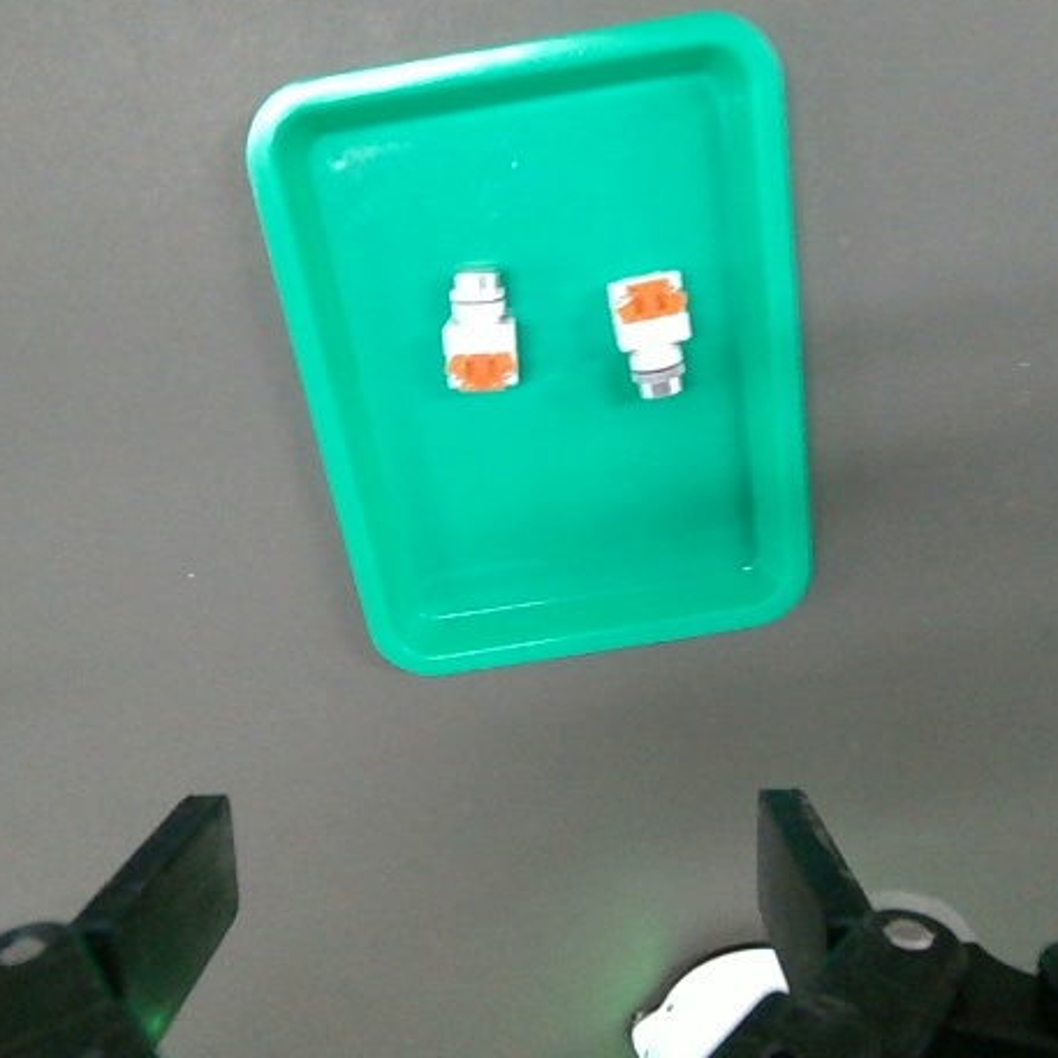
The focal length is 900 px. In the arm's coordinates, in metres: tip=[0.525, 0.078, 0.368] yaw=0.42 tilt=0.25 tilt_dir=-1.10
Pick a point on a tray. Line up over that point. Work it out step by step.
Tray: at (524, 630)
Spot straight below the gripper: (528, 408)
Offset right in the image: about -0.006 m
Offset up in the image: about -0.134 m
Image right, in the arm's axes = (cos(yaw), sin(yaw)) = (cos(0.42), sin(0.42)) = (0.913, 0.408)
Image up, in the arm's axes = (-sin(yaw), cos(yaw)) = (-0.408, 0.913)
Move = offset right * image right + offset up * image up = -0.006 * (0.913, 0.408) + (-0.134) * (-0.408, 0.913) = (0.049, -0.125) m
New position = tip + move = (0.525, 0.078) + (0.049, -0.125) = (0.574, -0.047) m
Length of the move = sqrt(0.049^2 + (-0.125)^2) = 0.134 m
Lined up before moving (within 0.02 m)? 0.134 >= 0.02, so no
